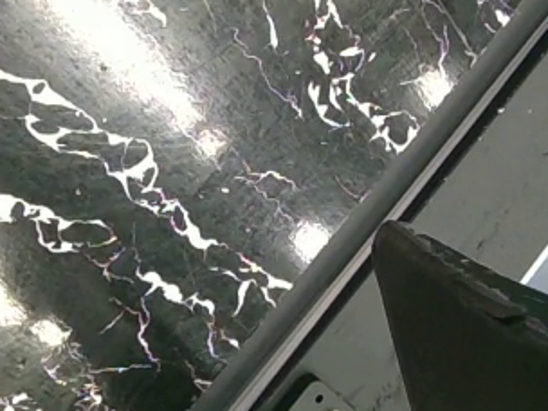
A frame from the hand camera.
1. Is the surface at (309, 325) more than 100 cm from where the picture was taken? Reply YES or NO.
NO
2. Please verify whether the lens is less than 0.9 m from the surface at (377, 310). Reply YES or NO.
YES
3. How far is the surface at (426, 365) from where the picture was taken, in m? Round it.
about 0.13 m
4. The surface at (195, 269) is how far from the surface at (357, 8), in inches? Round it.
about 7 in
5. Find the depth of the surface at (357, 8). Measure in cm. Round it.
about 41 cm
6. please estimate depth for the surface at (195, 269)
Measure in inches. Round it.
about 16 in
